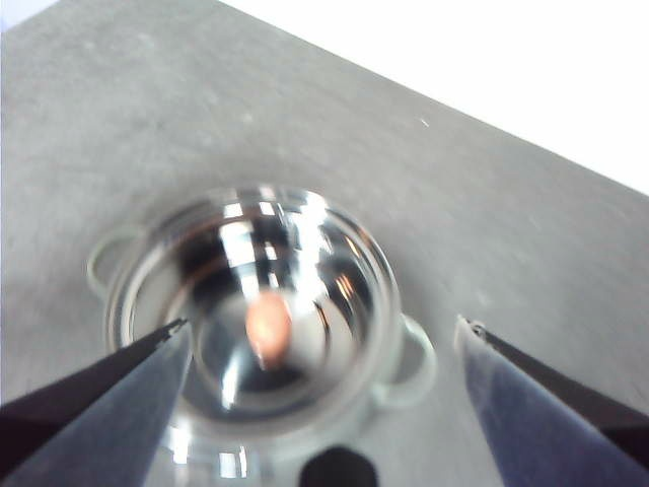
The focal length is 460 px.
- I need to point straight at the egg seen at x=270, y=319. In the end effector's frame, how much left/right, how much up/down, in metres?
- left by 0.054 metres / down by 0.135 metres
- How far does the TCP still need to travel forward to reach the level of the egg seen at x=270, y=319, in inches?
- 9.2 inches
